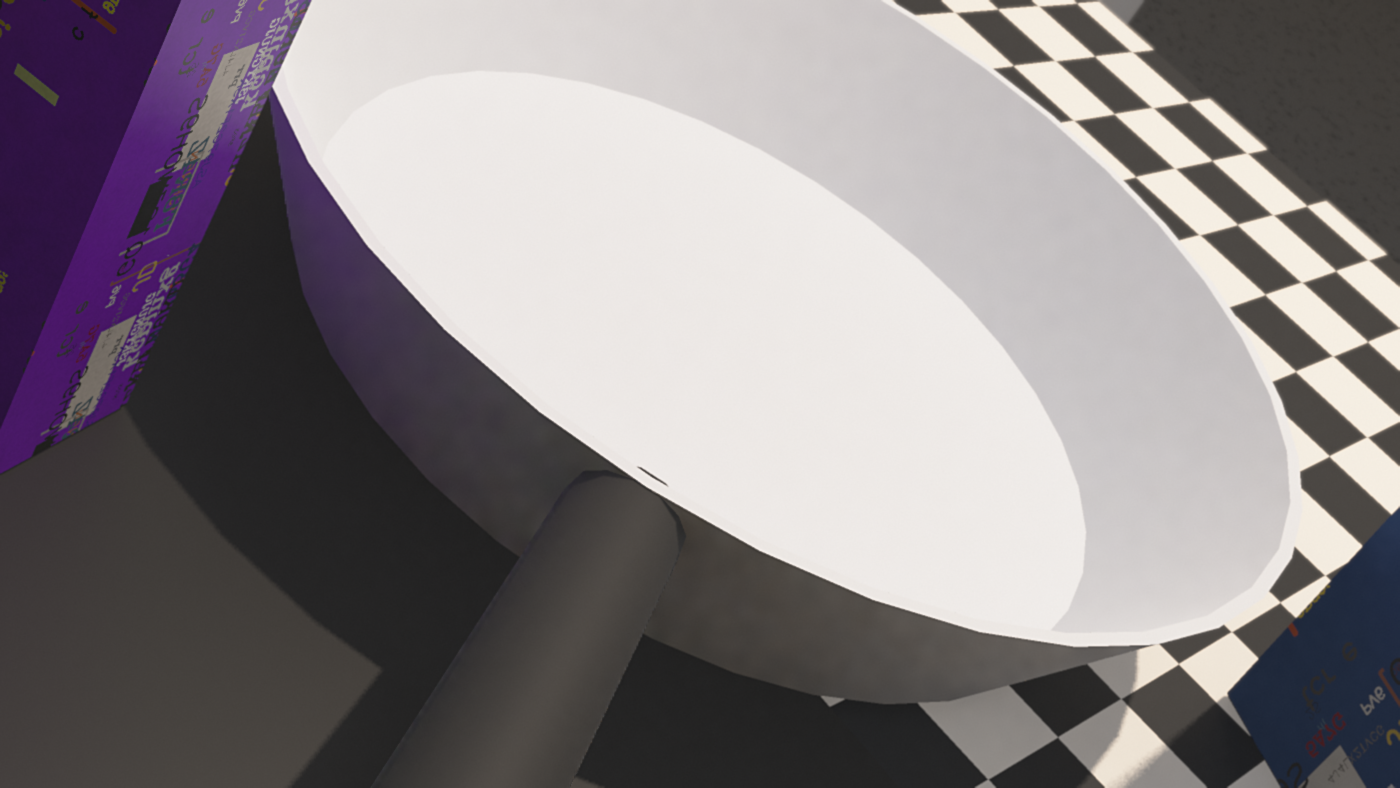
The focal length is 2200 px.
From the viewpoint of this photo, the pan located at <765, 356> is 478 millimetres away.
Between the spot at <727, 71> and the spot at <498, 199>, the more distant from the lens is the spot at <727, 71>.
Seen from the camera, the spot at <821, 550> lies at a depth of 434 millimetres.
The segment joining the pan located at <765, 356> and the spot at <784, 70> has a length of 102 millimetres.
